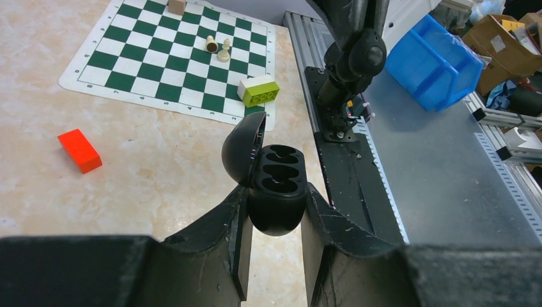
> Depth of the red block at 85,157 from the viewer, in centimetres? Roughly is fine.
33 centimetres
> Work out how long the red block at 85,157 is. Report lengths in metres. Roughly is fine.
0.06 metres
